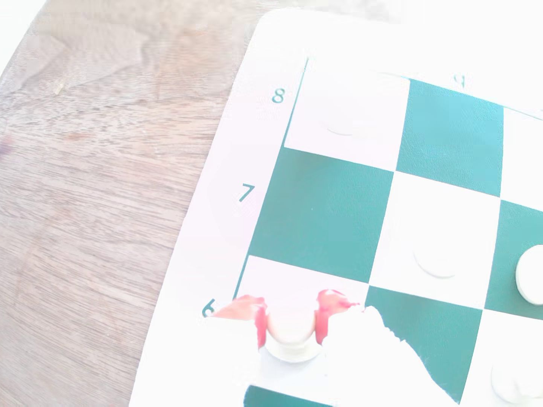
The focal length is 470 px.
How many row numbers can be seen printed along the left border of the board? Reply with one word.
Three

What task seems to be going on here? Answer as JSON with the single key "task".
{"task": "moving a game piece on a checkered board"}

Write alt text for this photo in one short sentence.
An overexposed close-up of white pieces on a green and white board resting on a wooden surface.

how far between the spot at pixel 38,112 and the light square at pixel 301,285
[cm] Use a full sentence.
The distance separating the spot at pixel 38,112 and the light square at pixel 301,285 is roughly 12.9 cm.

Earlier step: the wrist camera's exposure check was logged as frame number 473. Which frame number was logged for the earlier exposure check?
Frame 473

